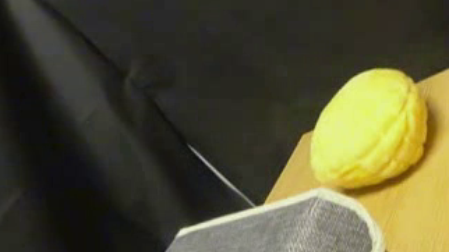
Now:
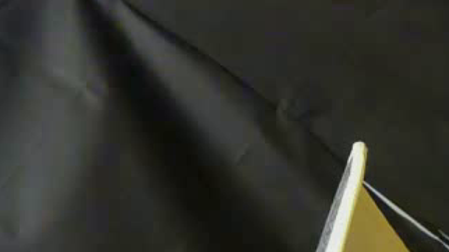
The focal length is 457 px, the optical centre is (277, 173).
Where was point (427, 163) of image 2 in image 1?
[252, 140]
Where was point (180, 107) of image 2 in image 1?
[36, 69]
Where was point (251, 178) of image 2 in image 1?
[86, 138]
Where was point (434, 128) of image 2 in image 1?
[256, 108]
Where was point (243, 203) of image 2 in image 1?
[75, 160]
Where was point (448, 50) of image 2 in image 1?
[271, 39]
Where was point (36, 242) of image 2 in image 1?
out of view
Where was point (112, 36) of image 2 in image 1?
out of view
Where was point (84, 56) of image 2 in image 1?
out of view
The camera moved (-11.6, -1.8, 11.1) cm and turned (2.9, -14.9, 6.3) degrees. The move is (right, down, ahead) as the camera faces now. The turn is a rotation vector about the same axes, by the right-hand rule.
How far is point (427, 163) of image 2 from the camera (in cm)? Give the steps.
Match in image 1: (252, 140)
Lens distortion: too large to triangulate
Depth by eye ≈ 95.7 cm
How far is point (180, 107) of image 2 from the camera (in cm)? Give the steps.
Match in image 1: (36, 69)
Lens distortion: too large to triangulate
Depth by eye ≈ 93.5 cm
